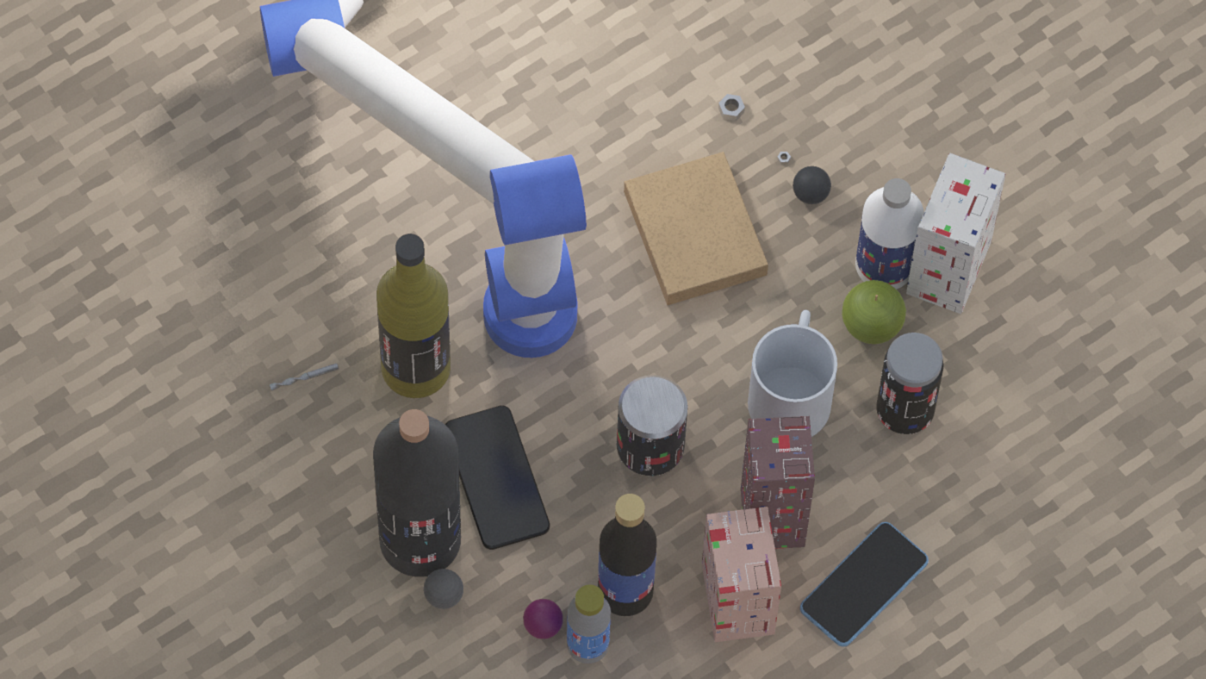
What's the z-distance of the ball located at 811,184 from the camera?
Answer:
5.10 m
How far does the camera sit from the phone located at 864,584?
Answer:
4.93 m
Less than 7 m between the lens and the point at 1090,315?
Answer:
yes
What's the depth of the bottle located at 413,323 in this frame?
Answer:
4.85 m
